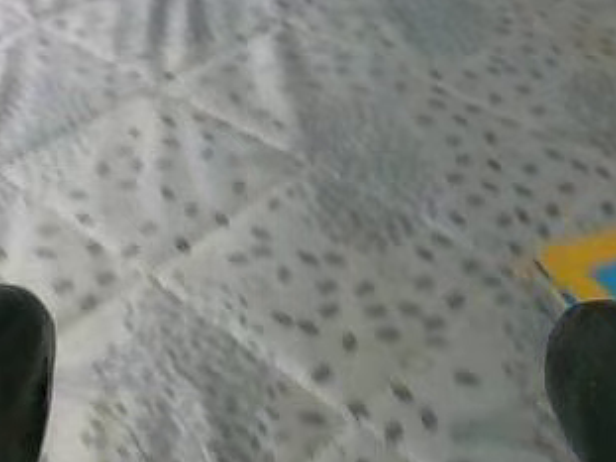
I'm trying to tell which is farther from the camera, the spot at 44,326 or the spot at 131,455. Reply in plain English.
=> The spot at 131,455, I'd say.
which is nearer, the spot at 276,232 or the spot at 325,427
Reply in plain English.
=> The spot at 325,427 is closest.
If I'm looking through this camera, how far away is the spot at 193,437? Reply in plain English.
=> Depth: 27.2 cm.
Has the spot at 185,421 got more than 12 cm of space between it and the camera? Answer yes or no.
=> Yes
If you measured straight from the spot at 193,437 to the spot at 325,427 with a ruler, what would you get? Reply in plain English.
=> Around 4.6 cm.
